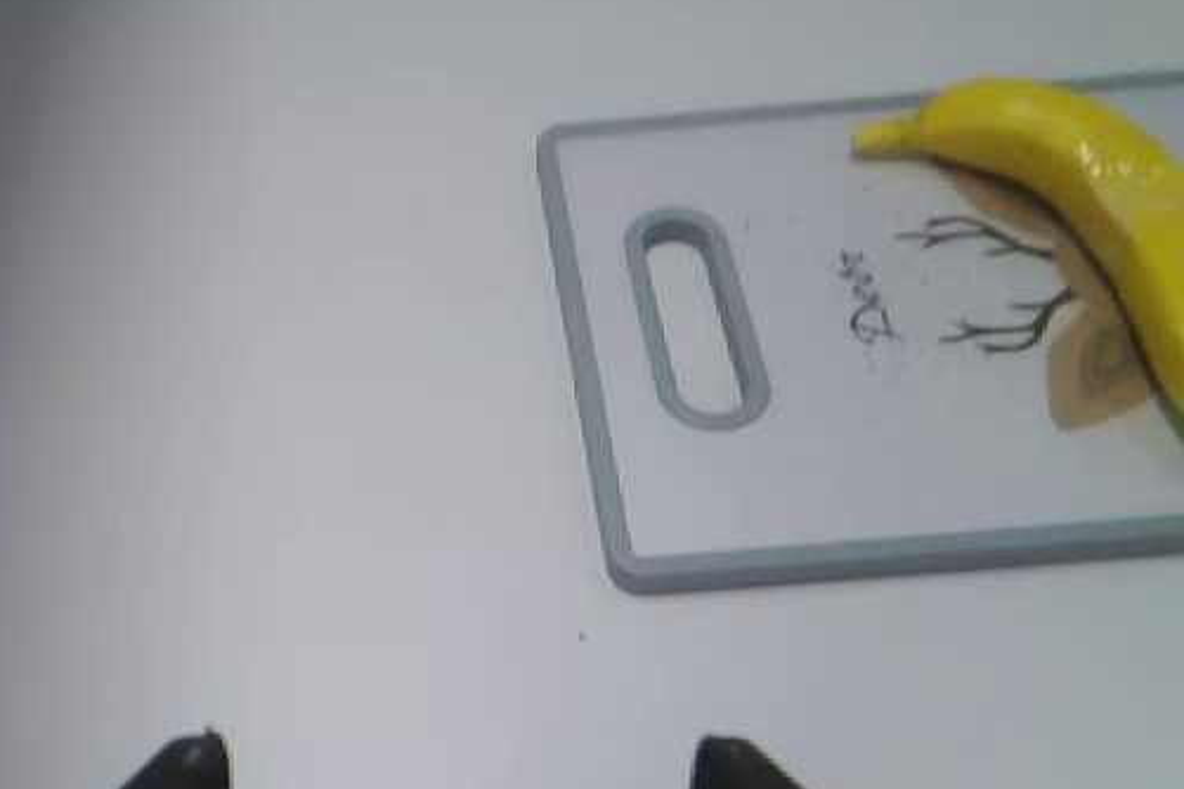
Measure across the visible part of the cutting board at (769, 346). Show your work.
Physical size ≈ 19.8 cm
Edge pixels: (574, 363), (1118, 318)
Size in the image = √((1118 - 574)² + (363 - 318)²) = 546 px
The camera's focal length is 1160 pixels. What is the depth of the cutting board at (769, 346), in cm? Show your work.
Distance = focal length · physical size / size in the image = 1160 · 19.8 / 546 = 42.1 cm
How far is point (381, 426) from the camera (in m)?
0.424
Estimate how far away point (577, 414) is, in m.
0.422
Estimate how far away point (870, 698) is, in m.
0.356
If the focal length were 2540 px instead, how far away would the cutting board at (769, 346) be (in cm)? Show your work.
Distance = focal length · physical size / size in the image = 2540 · 19.8 / 546 = 92.1 cm
